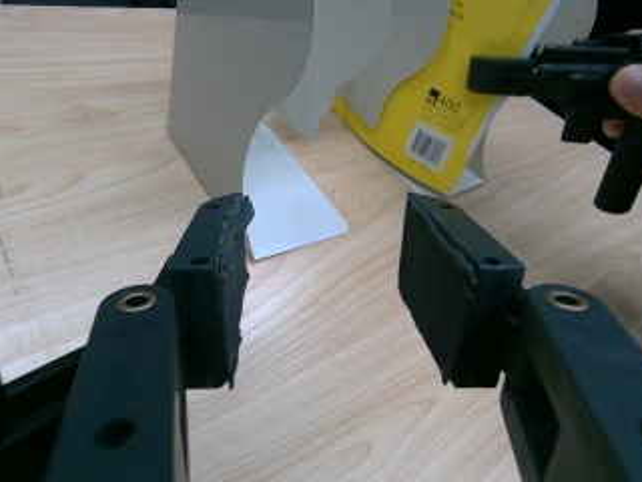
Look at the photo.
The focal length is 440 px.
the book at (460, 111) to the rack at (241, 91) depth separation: 11.1 cm
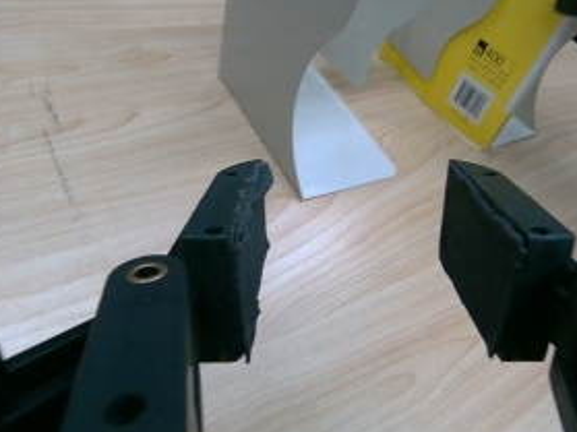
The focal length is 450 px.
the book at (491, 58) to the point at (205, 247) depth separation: 25.0 cm
